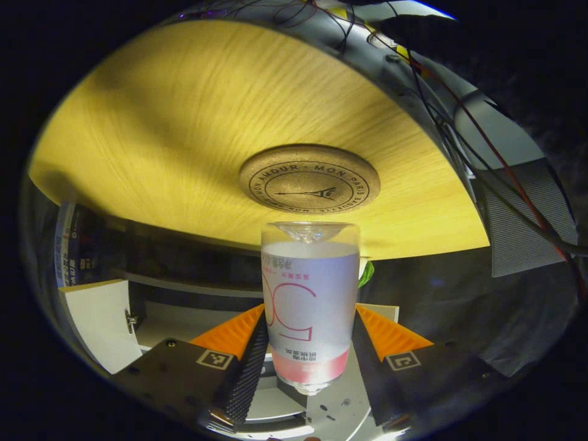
Between point 276,319 and point 374,224, which is nearer the lens? Answer in JSON.
Answer:
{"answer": "point 276,319"}
How much distance separates the camera from point 417,241, in mm? Roughly is fine. Answer in JSON.
Answer:
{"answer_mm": 284}
From where this photo was taken, how far away is point 226,335, in mm? Roughly is fine. Answer in JSON.
Answer:
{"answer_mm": 90}
How far apart, point to point, are point 226,335 and point 199,166, in mm? Roughly is fine. Answer in JSON.
Answer:
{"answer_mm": 117}
Which is farther from the spot the photo was taken from, point 199,166 or point 158,232? Answer in JSON.
Answer:
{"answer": "point 158,232"}
What's the camera's distance to point 317,193, in mm? Roughly is fine. Answer in JSON.
Answer:
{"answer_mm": 118}
how far between point 158,232 and point 417,241
(Unit: mm) Roughly is fine. Answer in JSON.
Answer:
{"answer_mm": 526}
